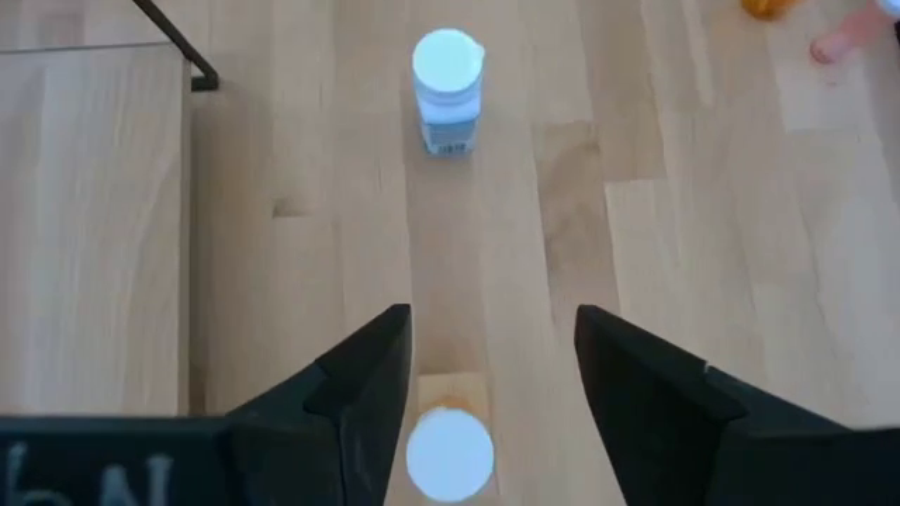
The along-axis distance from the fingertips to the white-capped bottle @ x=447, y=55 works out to 17.9 cm.
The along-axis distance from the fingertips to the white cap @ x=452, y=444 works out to 8.8 cm.
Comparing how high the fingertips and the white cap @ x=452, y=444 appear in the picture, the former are higher.
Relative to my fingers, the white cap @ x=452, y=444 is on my left.
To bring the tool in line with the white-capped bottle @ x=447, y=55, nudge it left.
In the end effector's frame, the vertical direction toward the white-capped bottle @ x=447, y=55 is up.
